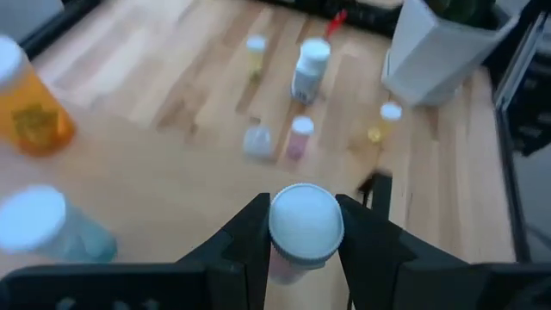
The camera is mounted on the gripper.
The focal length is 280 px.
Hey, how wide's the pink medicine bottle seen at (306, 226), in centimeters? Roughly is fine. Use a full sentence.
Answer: From the image, the width of the pink medicine bottle seen at (306, 226) is estimated at 2 centimeters.
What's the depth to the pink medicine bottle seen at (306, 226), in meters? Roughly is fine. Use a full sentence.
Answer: The pink medicine bottle seen at (306, 226) is at a depth of 0.09 meters.
